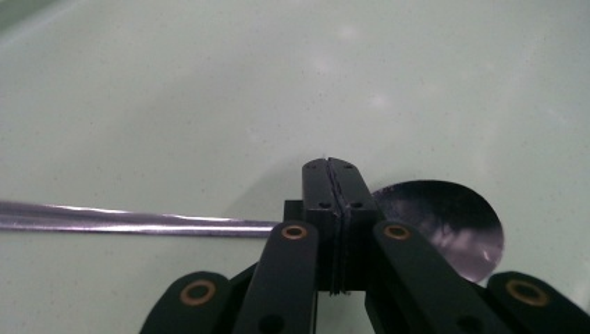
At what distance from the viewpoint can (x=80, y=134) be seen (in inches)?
4.78

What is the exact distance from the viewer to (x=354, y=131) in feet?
0.42

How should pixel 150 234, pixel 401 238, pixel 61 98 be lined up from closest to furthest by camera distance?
1. pixel 401 238
2. pixel 150 234
3. pixel 61 98

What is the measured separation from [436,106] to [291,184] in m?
0.08

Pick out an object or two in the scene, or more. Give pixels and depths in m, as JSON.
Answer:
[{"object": "metal spoon", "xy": [444, 223], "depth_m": 0.090}]

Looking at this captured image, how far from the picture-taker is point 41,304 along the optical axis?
0.318 ft

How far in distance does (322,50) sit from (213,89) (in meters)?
0.06

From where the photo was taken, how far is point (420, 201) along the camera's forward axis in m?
0.09

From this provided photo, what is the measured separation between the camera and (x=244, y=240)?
10.8cm

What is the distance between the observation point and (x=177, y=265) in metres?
0.10

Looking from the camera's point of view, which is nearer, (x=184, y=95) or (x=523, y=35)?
(x=184, y=95)

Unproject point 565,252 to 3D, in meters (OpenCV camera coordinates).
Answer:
(0.102, 0.032, 0.114)

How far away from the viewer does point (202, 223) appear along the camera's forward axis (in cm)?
11.0

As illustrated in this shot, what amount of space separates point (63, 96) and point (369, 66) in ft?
0.45

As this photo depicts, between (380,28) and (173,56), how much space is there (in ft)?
0.34

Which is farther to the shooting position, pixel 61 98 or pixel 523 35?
pixel 523 35

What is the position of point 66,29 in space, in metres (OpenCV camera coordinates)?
(-0.109, -0.065, 0.142)

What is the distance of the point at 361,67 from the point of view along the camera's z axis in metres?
0.14
